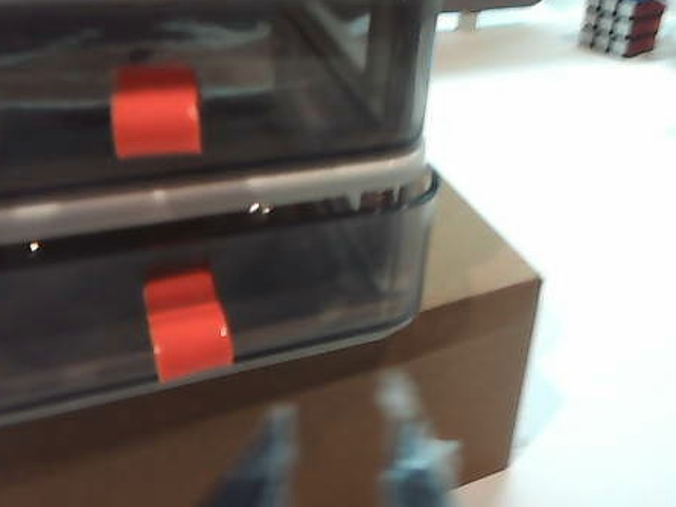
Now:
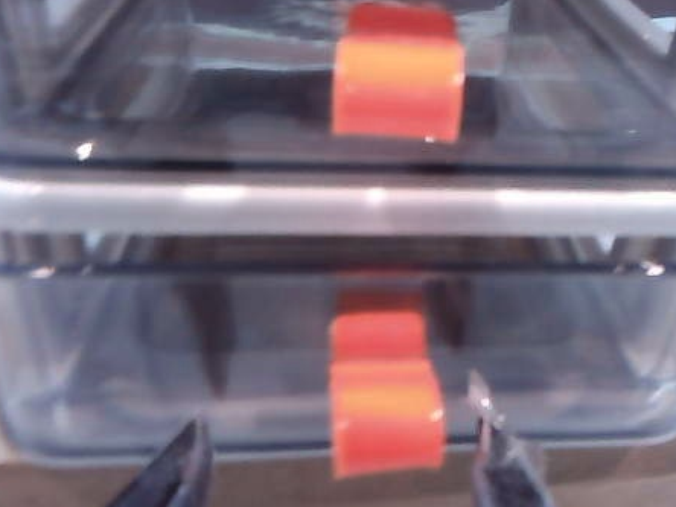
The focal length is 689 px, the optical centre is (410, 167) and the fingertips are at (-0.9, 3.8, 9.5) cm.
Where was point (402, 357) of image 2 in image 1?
[197, 302]
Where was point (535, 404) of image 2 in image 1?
[310, 322]
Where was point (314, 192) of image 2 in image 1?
[112, 199]
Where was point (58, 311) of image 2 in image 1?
out of view
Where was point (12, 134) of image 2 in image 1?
out of view
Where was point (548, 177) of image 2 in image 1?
[284, 164]
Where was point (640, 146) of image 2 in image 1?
[345, 135]
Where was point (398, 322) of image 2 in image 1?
[192, 279]
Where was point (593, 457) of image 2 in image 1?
[360, 353]
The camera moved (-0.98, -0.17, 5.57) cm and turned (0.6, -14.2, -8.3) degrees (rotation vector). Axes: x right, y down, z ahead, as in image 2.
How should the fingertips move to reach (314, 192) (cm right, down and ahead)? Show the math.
Same point in image 1: (112, 199)
Lens distortion: small, but the parallax is too slight for a reliable depth
Depth by eye: about 10.4 cm
Right of the camera = (x - centre x) * depth / focal length = (314 - 410) * 10.4 / 689 = -1.4 cm
Down from the camera = (y - centre y) * depth / focal length = (192 - 167) * 10.4 / 689 = 0.4 cm
Offset = (right, down, depth) - fingertips = (-1.4, 0.4, 10.4) - (-0.9, 3.8, 9.5) = (-0.5, -3.4, 0.9) cm
Between the fingers? no
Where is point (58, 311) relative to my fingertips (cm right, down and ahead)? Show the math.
Same point in image 1: out of view, so can't triangulate
Depth by eye: about 11.9 cm
Right of the camera = (x - centre x) * depth / focal length = (58 - 410) * 11.9 / 689 = -6.1 cm
Down from the camera = (y - centre y) * depth / focal length = (311 - 167) * 11.9 / 689 = 2.5 cm
Offset = (right, down, depth) - fingertips = (-6.1, 2.5, 11.9) - (-0.9, 3.8, 9.5) = (-5.2, -1.3, 2.4) cm
Between the fingers? no
